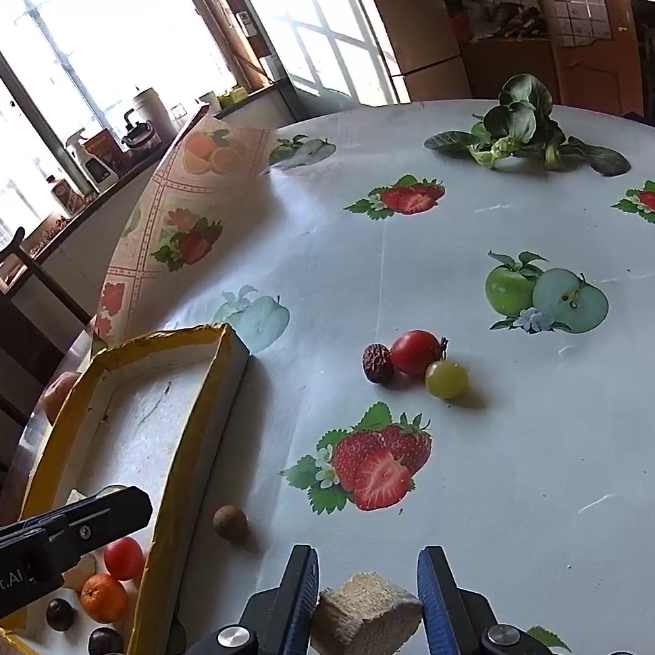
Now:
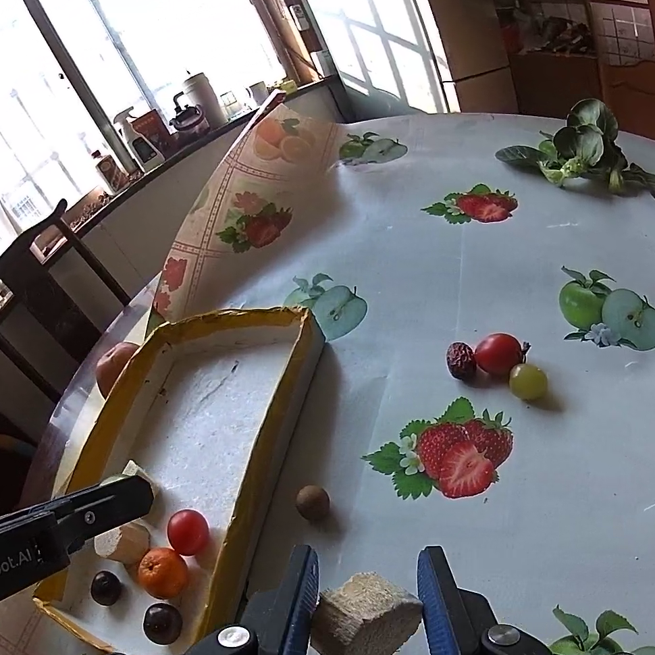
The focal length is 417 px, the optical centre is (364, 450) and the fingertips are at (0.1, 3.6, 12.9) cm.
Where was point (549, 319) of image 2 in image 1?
[474, 309]
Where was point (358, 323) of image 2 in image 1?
[281, 333]
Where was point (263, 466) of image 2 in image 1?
[182, 490]
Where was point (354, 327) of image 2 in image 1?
[277, 337]
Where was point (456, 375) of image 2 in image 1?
[373, 379]
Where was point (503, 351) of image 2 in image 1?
[419, 349]
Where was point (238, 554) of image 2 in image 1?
[162, 578]
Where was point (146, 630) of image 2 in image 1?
[91, 654]
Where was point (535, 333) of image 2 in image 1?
[457, 326]
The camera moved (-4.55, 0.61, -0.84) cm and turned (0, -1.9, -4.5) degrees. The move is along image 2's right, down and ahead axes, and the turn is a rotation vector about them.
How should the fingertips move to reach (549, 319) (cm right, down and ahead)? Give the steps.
In image 1: (474, 309)
Lens distortion: too large to triangulate
Estimated depth ≈ 28.4 cm
Right of the camera ≈ 14.0 cm
Down from the camera ≈ -10.0 cm
From the fingertips = (right, down, depth) − fingertips = (14.0, -10.0, 28.4) − (0.1, 3.6, 12.9) = (13.9, -13.6, 15.5) cm
Between the fingers? no
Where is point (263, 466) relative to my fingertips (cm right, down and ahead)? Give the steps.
In image 1: (182, 490)
Lens distortion: too large to triangulate
Estimated depth ≈ 26.2 cm
Right of the camera ≈ -6.5 cm
Down from the camera ≈ 1.1 cm
From the fingertips = (right, down, depth) − fingertips = (-6.5, 1.1, 26.2) − (0.1, 3.6, 12.9) = (-6.6, -2.5, 13.3) cm
Between the fingers? no
